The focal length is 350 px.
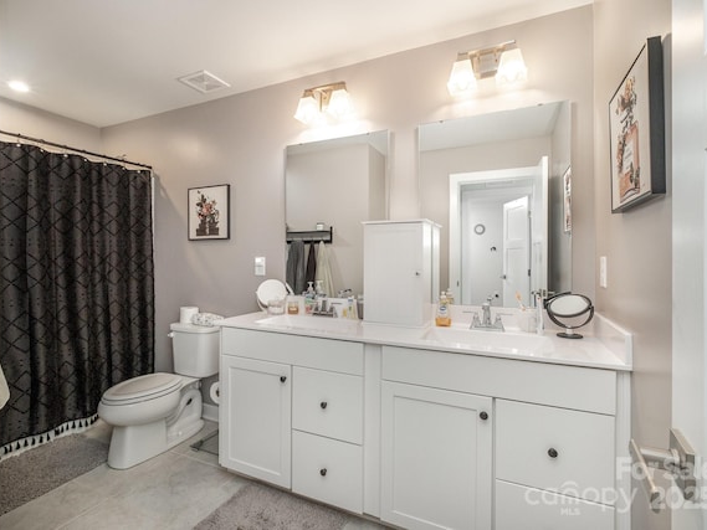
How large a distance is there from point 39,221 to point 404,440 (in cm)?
257

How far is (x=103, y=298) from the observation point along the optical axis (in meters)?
2.54

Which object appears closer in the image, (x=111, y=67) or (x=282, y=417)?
(x=282, y=417)

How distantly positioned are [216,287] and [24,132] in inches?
72.5

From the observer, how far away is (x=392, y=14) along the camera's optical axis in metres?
1.72

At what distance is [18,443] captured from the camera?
2153 millimetres

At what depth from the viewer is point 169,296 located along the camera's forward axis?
283 centimetres

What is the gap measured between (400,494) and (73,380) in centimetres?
232

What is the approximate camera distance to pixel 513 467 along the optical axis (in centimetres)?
132

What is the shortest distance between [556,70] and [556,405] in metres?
1.54

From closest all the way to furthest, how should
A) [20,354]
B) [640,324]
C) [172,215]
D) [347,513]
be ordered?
[640,324], [347,513], [20,354], [172,215]

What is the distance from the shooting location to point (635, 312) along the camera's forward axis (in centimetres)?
112

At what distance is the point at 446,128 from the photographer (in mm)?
1914

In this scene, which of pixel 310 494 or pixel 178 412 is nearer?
pixel 310 494

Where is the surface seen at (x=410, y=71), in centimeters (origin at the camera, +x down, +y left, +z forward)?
(-110, -32, 199)

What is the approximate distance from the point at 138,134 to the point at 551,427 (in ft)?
11.4

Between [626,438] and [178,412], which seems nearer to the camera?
[626,438]

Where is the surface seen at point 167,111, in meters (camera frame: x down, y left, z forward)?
(-1.25, 1.51, 2.79)

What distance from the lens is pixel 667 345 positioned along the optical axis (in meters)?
0.87

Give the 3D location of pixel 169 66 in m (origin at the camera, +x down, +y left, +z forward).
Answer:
(-1.24, 1.15, 2.16)

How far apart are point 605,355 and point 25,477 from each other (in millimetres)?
2950

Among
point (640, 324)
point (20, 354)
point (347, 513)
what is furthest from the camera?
point (20, 354)

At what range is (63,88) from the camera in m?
2.38
